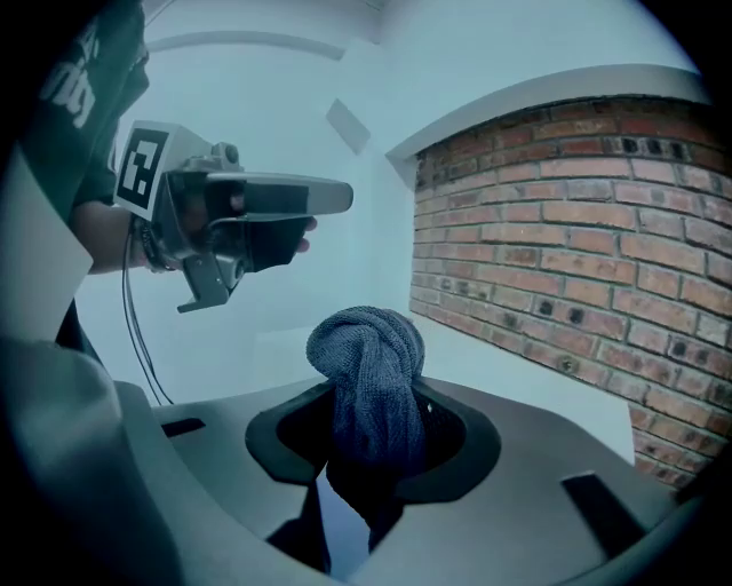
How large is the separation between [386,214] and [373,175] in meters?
0.160

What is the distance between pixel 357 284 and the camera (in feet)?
2.105

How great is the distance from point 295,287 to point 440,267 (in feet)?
1.668

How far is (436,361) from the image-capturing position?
0.381 m

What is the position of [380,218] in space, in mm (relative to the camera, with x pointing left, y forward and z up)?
(-36, 633, 283)

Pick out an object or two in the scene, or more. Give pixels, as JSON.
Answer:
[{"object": "cloth", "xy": [366, 355]}]

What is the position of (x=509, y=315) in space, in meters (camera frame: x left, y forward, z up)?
(-0.375, 0.394, -0.063)

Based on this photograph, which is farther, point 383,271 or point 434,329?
point 383,271

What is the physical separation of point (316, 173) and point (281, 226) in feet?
1.899

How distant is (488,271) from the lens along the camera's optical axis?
0.441 m

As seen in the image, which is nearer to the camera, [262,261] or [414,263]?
[262,261]

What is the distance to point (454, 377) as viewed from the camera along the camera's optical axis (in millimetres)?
320

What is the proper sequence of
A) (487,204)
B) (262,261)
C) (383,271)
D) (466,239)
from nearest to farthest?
(262,261)
(487,204)
(466,239)
(383,271)

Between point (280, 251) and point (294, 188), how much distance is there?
0.232ft

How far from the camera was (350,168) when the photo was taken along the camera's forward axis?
0.580 metres

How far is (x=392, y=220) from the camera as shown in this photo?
0.654 meters

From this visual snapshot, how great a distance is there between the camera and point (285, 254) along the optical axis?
0.482ft

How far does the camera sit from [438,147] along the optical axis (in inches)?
20.55
